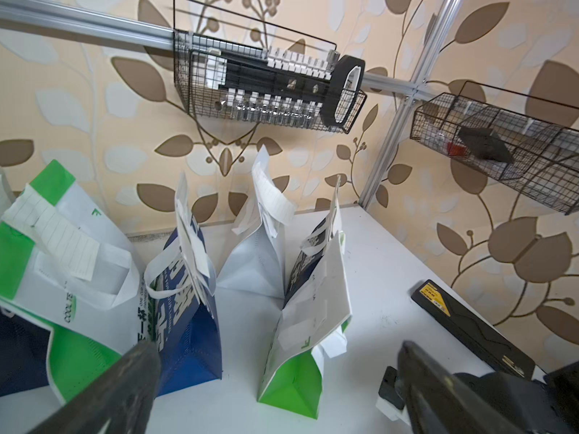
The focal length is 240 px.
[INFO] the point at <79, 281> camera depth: 0.272 m.
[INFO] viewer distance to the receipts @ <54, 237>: 0.264 m.
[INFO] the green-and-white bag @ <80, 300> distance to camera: 0.267 m.
